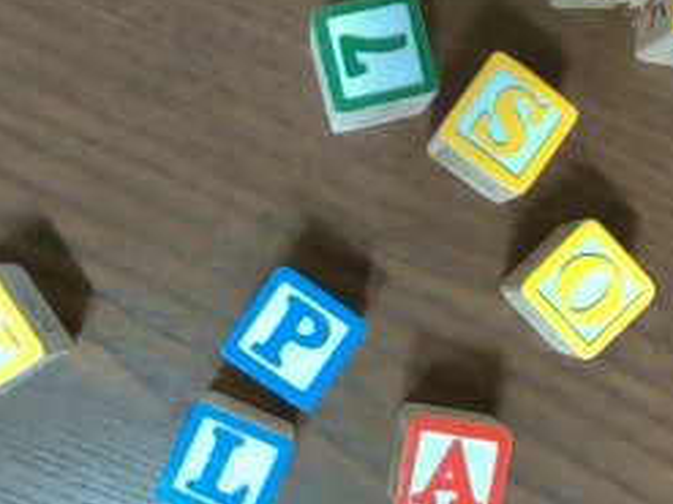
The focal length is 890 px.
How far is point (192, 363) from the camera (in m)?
0.271
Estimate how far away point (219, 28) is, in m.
0.267
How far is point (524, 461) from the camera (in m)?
0.282
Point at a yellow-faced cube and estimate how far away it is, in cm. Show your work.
Location: (510, 118)
Edges: (462, 99), (547, 163)
Size in pixels = sqrt((547 - 462)^2 + (163 - 99)^2) = 106 px
Physical size ≈ 3.0 cm
Distance = focal length * physical size / size in pixels = 890 * 3.0 / 106 = 25.2 cm
